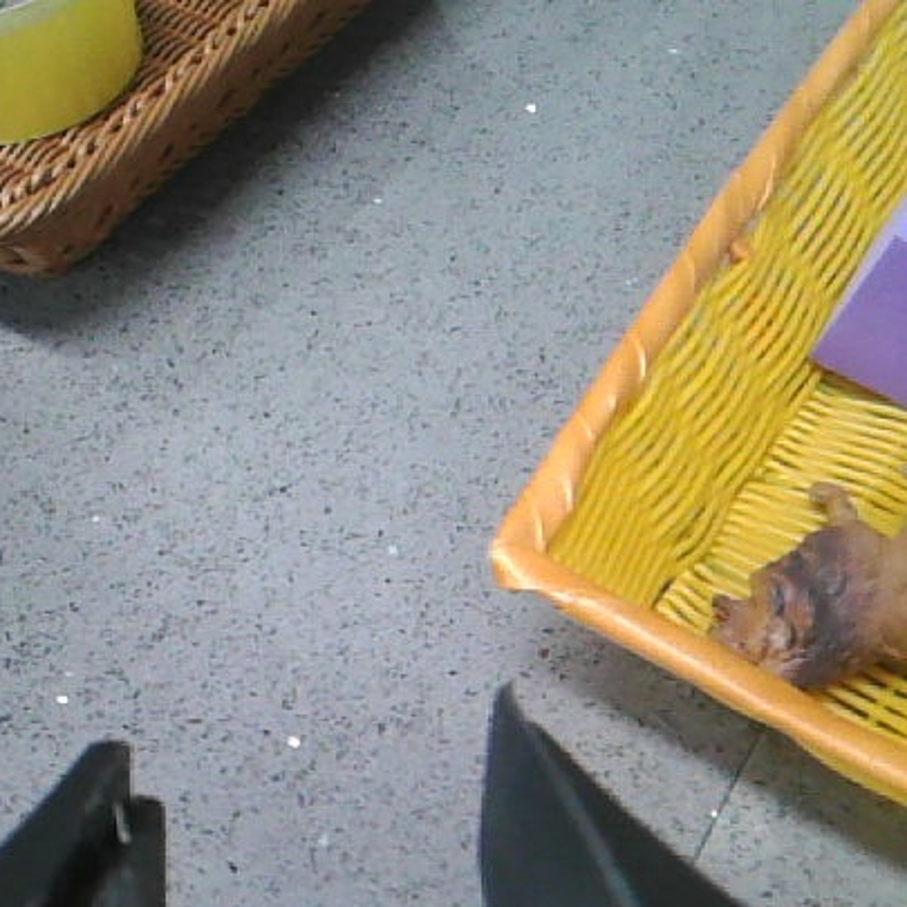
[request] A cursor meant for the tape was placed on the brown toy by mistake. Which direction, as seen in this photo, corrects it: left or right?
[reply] left
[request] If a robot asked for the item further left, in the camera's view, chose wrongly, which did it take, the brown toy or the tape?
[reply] the brown toy
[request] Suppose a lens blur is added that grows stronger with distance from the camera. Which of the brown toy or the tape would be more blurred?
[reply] the tape
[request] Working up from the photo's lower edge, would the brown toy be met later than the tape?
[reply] no
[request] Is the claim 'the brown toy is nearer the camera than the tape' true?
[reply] yes
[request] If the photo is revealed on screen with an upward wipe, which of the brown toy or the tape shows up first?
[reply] the brown toy
